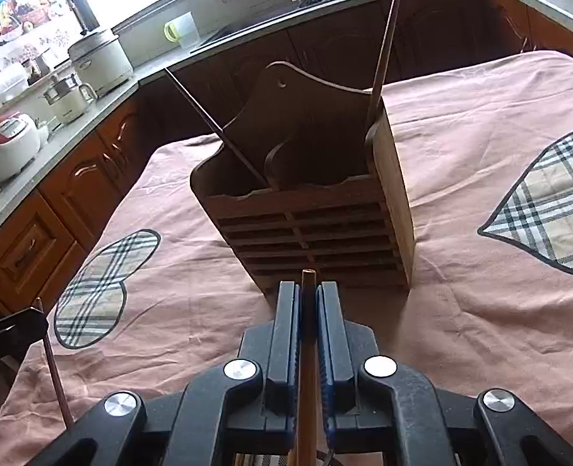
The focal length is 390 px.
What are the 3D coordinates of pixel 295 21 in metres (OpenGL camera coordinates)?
(0.028, 0.751, -1.245)

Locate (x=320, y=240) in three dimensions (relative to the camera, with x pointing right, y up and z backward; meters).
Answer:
(0.026, -0.006, -0.298)

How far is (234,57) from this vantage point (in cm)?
138.2

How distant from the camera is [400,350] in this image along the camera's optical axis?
0.268 m

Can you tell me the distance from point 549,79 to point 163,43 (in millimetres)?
2056

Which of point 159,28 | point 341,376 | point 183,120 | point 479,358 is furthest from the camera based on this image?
point 159,28

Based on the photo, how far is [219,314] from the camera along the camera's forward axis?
1.216 feet

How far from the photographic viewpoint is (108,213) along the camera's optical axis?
134.9 cm

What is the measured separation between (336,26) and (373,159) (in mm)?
1215

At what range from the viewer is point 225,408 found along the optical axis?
0.071 meters

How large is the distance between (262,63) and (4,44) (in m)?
1.471

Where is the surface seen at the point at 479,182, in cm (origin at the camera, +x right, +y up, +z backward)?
(19.7, 4.8, -35.9)

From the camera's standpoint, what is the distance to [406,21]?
115.6 cm

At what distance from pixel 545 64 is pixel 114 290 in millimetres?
694

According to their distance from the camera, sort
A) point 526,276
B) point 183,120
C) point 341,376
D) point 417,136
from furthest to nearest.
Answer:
1. point 183,120
2. point 417,136
3. point 526,276
4. point 341,376

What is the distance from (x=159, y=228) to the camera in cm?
54.2

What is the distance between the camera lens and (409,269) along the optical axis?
1.032 feet

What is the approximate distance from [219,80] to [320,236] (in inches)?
53.16

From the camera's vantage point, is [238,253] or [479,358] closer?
[479,358]

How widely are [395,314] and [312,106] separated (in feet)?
0.574

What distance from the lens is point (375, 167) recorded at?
0.767ft

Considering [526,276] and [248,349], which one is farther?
[526,276]

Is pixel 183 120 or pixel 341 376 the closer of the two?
pixel 341 376
